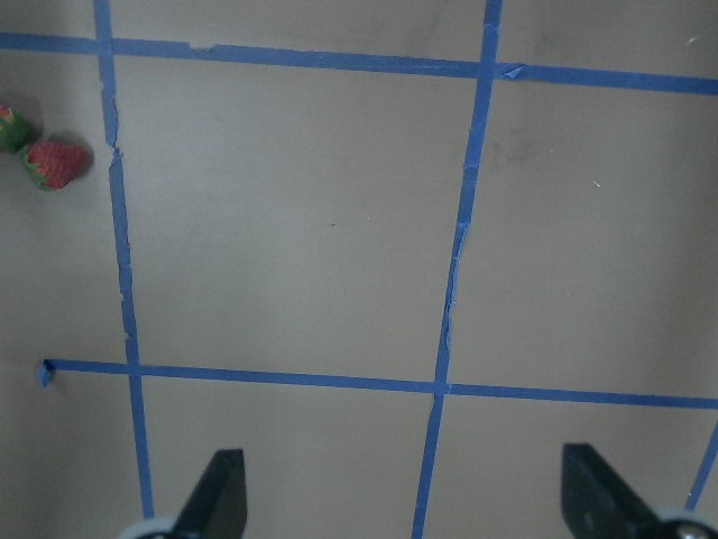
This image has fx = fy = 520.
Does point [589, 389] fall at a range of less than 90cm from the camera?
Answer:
yes
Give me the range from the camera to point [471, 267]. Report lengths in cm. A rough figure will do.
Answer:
Approximately 38cm.
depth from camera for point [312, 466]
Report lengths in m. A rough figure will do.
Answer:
Estimated at 0.45m.
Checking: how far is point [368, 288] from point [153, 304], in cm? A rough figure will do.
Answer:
Roughly 16cm in a straight line.
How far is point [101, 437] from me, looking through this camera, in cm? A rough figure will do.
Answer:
Roughly 44cm from the viewpoint.
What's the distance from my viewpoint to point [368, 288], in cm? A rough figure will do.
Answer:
Depth: 39cm.
